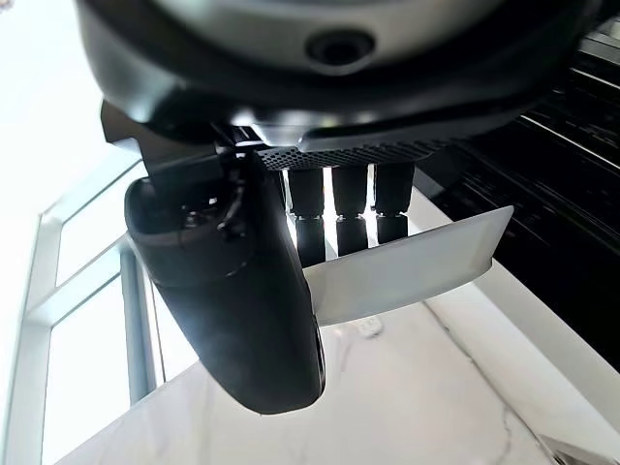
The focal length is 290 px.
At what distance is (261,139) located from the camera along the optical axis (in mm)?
62

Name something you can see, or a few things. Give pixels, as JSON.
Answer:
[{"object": "plate", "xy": [406, 266]}]

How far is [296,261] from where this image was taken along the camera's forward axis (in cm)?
7.8

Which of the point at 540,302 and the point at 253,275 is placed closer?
the point at 253,275

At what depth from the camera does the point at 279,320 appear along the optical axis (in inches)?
2.82

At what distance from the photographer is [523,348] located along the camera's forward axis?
0.315 m

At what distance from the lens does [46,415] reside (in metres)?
1.410

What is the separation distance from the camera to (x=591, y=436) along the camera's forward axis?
10.97 inches

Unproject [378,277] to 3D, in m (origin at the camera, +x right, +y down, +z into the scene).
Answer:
(0.032, 0.016, 0.135)

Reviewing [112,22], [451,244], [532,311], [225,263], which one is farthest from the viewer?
[532,311]

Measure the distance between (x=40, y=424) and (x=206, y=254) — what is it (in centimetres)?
200.8

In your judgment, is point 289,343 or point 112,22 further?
point 289,343

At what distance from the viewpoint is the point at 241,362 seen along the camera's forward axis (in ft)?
0.245

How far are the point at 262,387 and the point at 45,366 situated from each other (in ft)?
7.060

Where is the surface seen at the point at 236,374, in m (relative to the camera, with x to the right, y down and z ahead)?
(-0.019, 0.035, 0.077)

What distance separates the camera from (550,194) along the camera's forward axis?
407 mm

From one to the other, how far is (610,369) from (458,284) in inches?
10.32

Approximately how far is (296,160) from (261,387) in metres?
0.070
